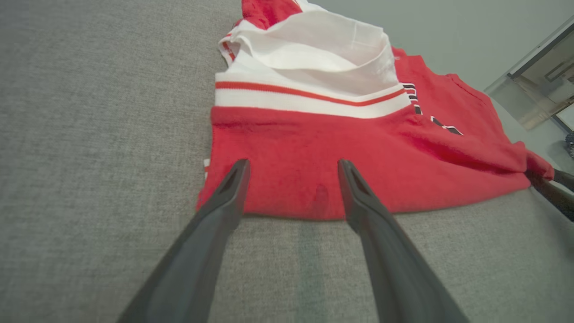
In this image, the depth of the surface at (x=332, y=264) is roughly 12 centimetres.
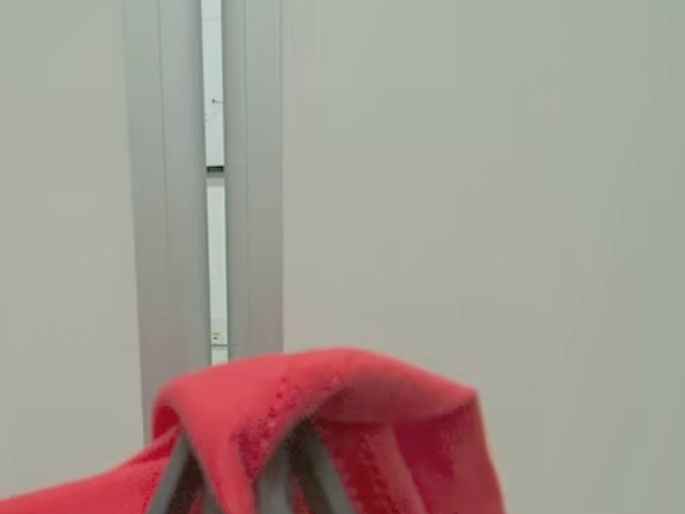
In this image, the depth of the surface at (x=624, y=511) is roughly 42 centimetres.
